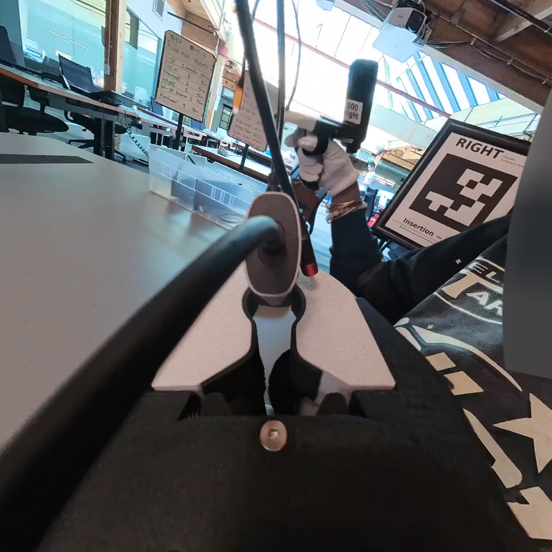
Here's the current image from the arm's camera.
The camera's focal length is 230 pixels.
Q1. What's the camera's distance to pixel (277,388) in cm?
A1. 20.5 centimetres

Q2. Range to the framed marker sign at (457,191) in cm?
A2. 54.0 centimetres

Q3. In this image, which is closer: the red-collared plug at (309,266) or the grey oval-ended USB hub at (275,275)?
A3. the grey oval-ended USB hub

